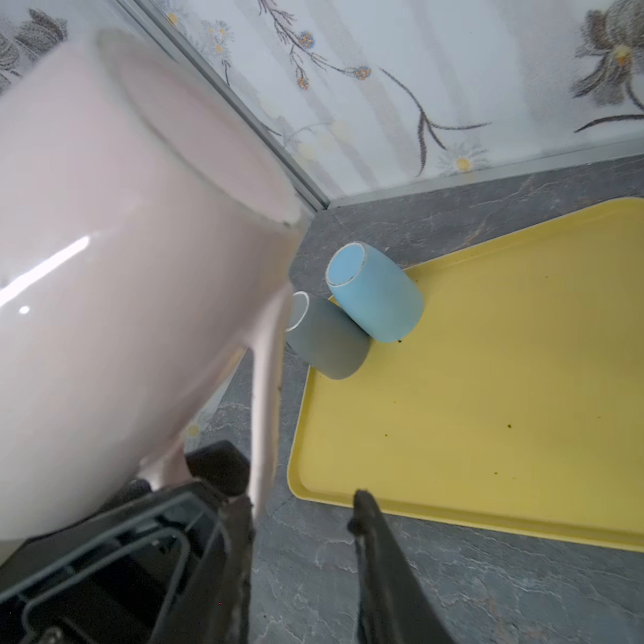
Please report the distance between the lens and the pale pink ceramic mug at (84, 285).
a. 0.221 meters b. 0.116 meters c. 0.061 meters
c
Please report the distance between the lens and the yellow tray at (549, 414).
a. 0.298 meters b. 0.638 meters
a
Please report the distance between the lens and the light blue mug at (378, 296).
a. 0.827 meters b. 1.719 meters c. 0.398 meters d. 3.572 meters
c
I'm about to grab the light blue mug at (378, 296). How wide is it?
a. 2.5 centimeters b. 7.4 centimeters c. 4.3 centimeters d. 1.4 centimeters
b
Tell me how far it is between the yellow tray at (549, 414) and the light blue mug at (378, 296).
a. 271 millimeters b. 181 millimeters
b
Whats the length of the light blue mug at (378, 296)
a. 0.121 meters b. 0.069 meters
a
